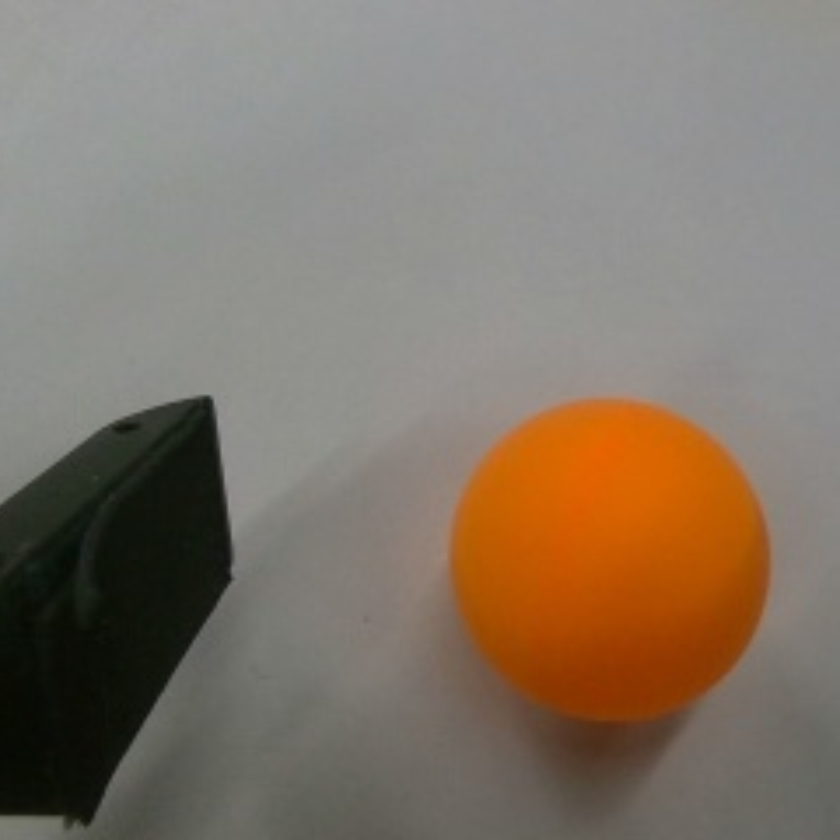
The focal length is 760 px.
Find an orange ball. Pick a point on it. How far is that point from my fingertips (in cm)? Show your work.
Where the fingertips would meet: pixel (565, 433), depth ≈ 11.2 cm
Orange ball: pixel (607, 537), depth ≈ 8.7 cm
Ahead = object depth - fingertip depth = 8.7 - 11.2 = -2.5 cm
Right of the fingertips ≈ 0.3 cm
Down from the fingertips ≈ 1.1 cm
Total distance = √(ahead² + right² + down²) = √((-2.5)² + 0.3² + 1.1²) = 2.7 cm
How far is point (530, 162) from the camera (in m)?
0.15
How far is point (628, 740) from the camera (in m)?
0.11
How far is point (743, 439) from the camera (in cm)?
13.4
